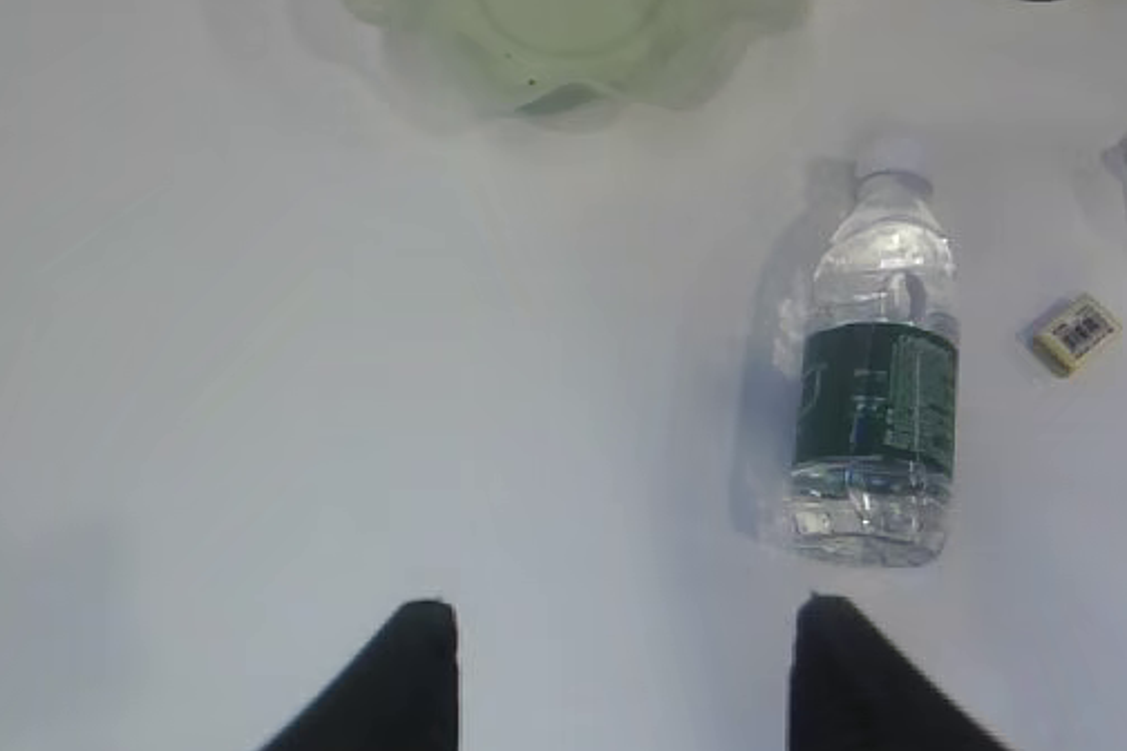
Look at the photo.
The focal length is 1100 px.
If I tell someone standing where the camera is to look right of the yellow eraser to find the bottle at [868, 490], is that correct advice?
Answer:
no
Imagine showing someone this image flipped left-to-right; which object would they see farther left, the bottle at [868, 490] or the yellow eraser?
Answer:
the yellow eraser
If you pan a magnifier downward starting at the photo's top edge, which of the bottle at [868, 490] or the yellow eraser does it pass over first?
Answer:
the yellow eraser
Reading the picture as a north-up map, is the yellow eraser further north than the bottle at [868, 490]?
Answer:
yes
